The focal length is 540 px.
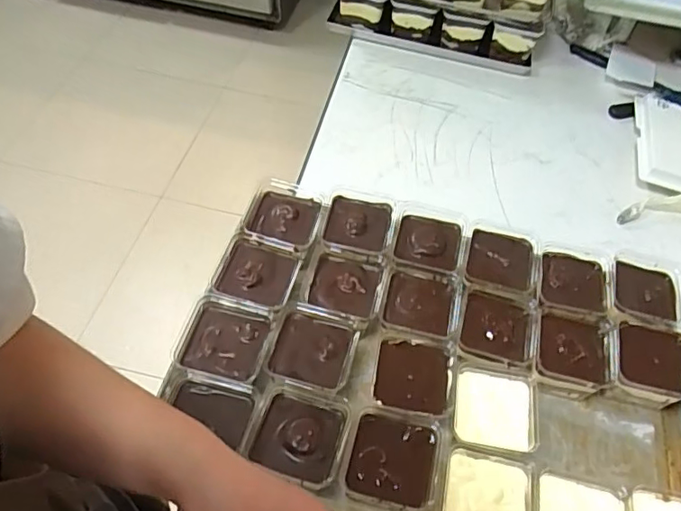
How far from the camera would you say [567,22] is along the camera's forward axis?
3.635 feet

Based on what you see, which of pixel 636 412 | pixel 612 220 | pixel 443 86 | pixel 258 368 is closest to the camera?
pixel 258 368

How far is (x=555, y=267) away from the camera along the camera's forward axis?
690 millimetres

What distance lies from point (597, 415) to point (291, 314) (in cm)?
39.4

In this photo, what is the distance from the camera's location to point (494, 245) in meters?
0.69

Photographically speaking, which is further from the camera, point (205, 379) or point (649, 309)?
point (649, 309)

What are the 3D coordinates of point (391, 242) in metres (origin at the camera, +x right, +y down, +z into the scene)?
(0.068, -0.016, 0.709)

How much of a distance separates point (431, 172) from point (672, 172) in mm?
398

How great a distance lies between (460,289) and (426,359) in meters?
0.11

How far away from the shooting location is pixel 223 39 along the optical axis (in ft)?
8.70

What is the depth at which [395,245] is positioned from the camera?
71.3cm

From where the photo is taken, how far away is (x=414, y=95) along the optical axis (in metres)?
1.00

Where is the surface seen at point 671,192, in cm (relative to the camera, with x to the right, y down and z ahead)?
(53.6, -10.2, 85.1)

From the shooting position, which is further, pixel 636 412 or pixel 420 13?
pixel 420 13

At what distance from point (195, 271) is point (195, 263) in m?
0.04

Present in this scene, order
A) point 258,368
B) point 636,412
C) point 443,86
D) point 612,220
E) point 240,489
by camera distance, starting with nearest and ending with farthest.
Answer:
point 240,489
point 258,368
point 636,412
point 612,220
point 443,86

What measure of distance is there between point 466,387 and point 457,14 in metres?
0.73

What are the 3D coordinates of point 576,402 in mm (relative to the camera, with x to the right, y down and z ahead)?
(290, 181, 648)

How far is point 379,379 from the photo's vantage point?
1.933 feet

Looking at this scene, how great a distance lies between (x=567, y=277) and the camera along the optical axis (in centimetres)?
68.3

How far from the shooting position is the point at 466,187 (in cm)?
85.3

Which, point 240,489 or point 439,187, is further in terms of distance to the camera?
point 439,187

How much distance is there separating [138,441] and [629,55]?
3.790ft
